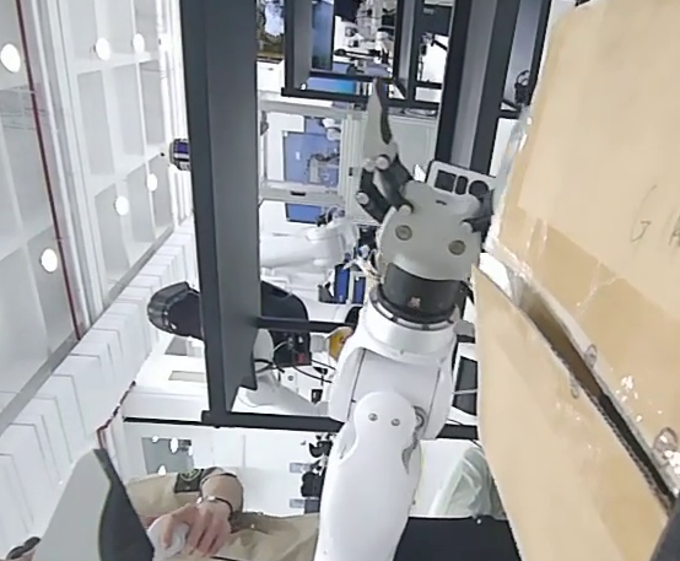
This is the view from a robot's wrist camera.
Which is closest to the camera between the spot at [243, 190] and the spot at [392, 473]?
The spot at [392, 473].
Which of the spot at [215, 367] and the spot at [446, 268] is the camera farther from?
The spot at [215, 367].
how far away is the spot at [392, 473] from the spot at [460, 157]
20.0 inches.
